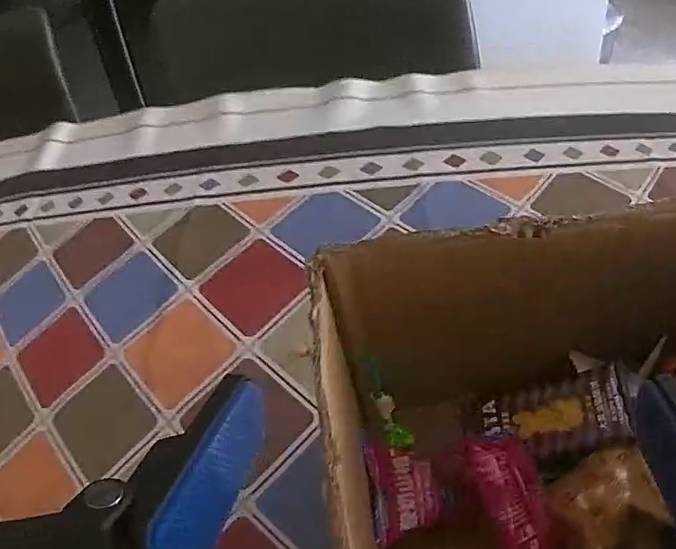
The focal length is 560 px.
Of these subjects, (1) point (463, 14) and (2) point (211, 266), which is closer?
(2) point (211, 266)

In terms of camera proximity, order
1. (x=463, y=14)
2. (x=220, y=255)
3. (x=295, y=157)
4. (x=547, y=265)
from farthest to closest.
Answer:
1. (x=463, y=14)
2. (x=295, y=157)
3. (x=220, y=255)
4. (x=547, y=265)

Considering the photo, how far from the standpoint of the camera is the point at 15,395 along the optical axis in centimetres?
37.2

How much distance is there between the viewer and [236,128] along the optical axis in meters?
0.541

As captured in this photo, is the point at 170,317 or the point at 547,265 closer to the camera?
the point at 547,265

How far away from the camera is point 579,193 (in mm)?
423

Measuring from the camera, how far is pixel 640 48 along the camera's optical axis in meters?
1.890

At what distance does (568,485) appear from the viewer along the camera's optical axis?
0.244m

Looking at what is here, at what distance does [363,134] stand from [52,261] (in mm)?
311

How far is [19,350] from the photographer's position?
400 mm

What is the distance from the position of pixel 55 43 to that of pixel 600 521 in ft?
2.634

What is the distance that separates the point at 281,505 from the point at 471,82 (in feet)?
1.465

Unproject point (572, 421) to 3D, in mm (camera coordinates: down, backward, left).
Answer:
(76, -257, -115)

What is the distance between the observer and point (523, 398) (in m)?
0.279

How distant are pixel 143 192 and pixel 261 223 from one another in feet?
0.442

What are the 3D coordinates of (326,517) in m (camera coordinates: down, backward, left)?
(0.136, -0.295, 0.011)

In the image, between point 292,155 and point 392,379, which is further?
point 292,155

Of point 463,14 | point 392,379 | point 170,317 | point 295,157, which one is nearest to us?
point 392,379

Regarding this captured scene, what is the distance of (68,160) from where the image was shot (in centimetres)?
55.4

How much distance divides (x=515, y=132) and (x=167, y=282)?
0.331 metres

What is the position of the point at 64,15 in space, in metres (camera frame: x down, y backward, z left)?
(-0.746, -1.434, 0.874)

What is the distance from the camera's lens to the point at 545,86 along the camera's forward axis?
53.1cm

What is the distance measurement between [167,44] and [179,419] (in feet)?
1.381
